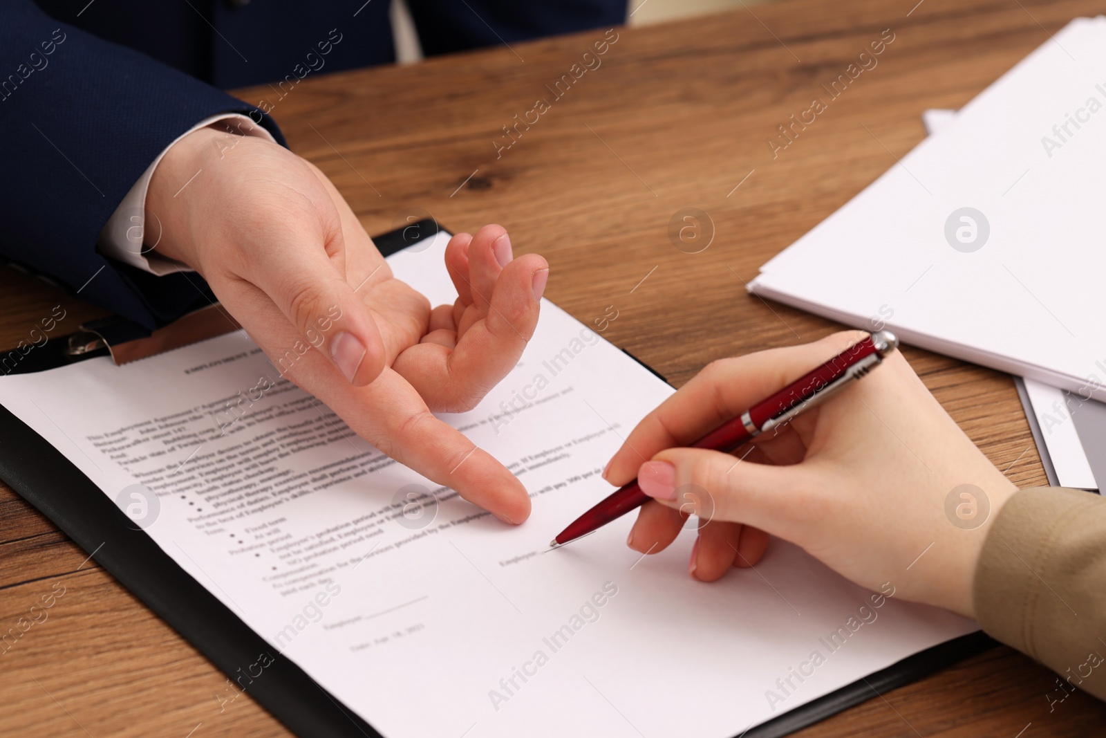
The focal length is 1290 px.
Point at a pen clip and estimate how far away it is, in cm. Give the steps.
Position in the image: (824, 392)
Edge pixels: (761, 431), (880, 355)
Apparent size = √((880 - 761)² + (431 - 355)²) = 141 px
Actual size ≈ 4.3 cm
Distance = focal length · actual size / apparent size = 1290 · 4.3 / 141 = 39.3 cm
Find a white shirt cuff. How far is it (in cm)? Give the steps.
Position in the image: (133, 208)
Edge pixels: (117, 259), (237, 113)
Apparent size = √((237 - 117)² + (259 - 113)²) = 189 px
Actual size ≈ 7.6 cm
Distance = focal length · actual size / apparent size = 1290 · 7.6 / 189 = 51.9 cm
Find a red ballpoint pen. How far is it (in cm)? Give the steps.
Position in the image: (752, 424)
Edge pixels: (550, 543), (895, 337)
Apparent size = √((895 - 550)² + (543 - 337)²) = 402 px
Actual size ≈ 12.2 cm
Distance = focal length · actual size / apparent size = 1290 · 12.2 / 402 = 39.1 cm
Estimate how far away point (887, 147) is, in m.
0.625
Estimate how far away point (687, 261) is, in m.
0.552
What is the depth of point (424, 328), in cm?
50.3
